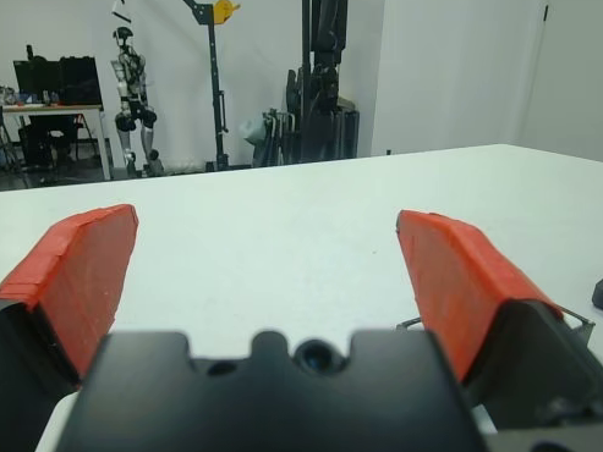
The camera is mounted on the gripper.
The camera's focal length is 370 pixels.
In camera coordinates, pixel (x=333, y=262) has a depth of 0.354 m.
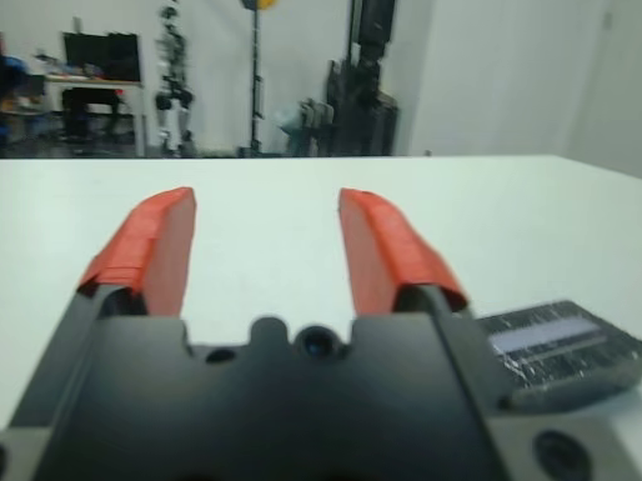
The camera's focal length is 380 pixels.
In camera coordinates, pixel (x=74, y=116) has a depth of 2.584 m.
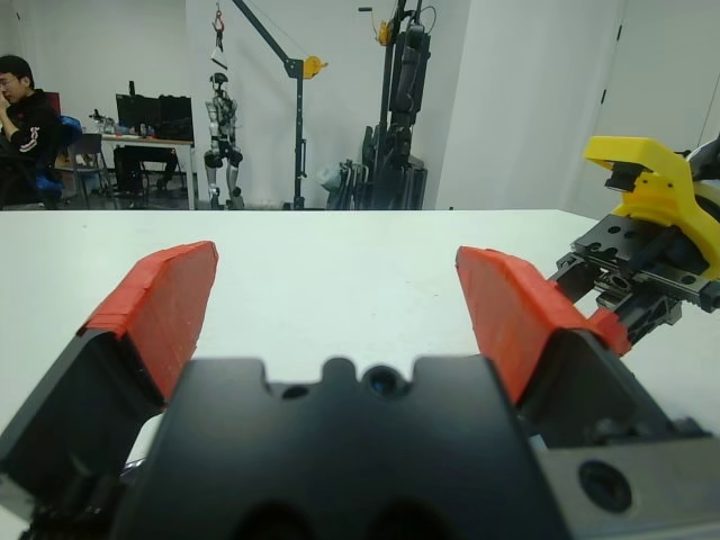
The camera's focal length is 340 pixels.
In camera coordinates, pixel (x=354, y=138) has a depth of 3.041 m.
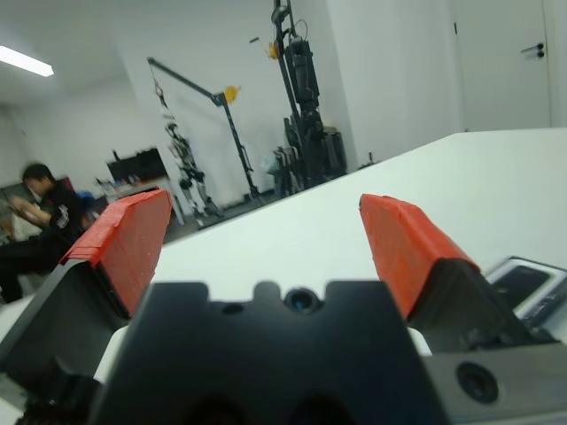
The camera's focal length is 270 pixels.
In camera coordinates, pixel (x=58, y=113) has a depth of 3.118 m.
